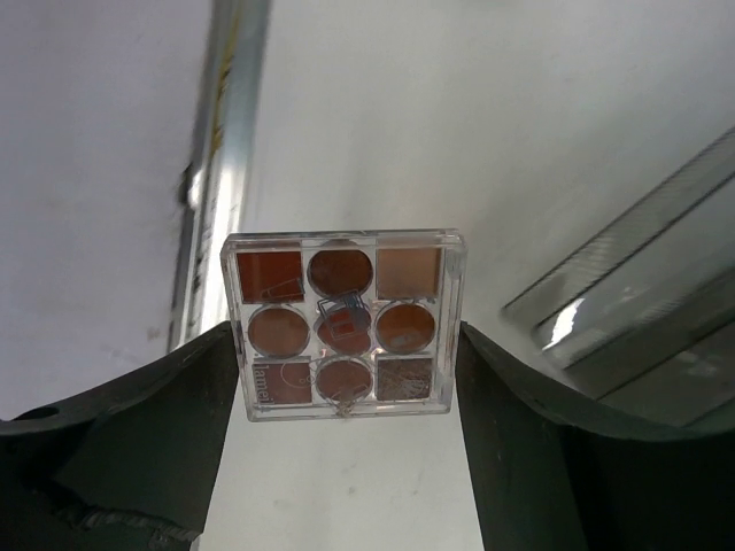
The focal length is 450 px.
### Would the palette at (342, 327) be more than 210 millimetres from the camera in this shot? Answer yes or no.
No.

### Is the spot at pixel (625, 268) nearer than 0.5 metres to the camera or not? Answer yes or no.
Yes.

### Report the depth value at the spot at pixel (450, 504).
34.6 centimetres.

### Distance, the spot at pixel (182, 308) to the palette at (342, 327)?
21.3 centimetres.

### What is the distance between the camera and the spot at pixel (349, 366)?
14.0 centimetres.

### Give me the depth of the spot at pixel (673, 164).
31.9 centimetres.

